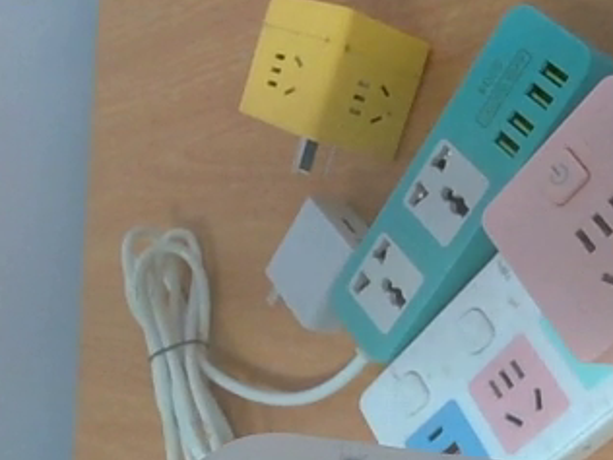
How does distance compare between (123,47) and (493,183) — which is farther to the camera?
(123,47)

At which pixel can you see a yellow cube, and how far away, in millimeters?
(336, 74), 340 millimeters

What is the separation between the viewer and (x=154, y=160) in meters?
0.556

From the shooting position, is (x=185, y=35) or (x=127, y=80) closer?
(x=185, y=35)

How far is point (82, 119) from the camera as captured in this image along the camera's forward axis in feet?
2.260

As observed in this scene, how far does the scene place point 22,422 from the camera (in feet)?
2.080

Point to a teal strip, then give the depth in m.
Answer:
(468,181), 0.309 m

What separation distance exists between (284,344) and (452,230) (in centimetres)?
15.3

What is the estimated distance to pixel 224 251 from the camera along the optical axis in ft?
1.580

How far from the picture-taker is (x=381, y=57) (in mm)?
352

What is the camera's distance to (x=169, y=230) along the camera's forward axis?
50.2 centimetres

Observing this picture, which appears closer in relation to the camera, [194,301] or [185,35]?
[194,301]

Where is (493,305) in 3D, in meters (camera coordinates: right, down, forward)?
(0.073, 0.030, 0.292)

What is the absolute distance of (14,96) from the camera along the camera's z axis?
2.141 ft

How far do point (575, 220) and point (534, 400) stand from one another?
0.094m

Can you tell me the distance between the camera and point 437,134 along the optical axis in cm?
32.5

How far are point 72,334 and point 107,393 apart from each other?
0.109 meters

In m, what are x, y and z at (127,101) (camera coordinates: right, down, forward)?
(-0.132, -0.094, 0.594)

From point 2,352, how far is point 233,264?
0.869ft
